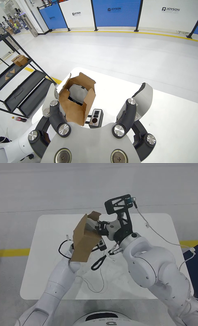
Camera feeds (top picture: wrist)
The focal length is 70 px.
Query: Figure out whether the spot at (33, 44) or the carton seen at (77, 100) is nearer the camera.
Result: The carton seen at (77, 100)
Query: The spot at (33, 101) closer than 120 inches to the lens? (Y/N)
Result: Y
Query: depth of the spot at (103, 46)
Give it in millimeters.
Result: Around 2050 millimeters
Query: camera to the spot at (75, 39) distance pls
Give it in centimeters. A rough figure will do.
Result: Around 264 centimeters
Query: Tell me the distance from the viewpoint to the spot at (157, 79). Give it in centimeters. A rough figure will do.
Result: Around 118 centimeters
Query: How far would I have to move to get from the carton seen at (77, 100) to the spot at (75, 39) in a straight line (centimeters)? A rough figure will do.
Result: Around 292 centimeters
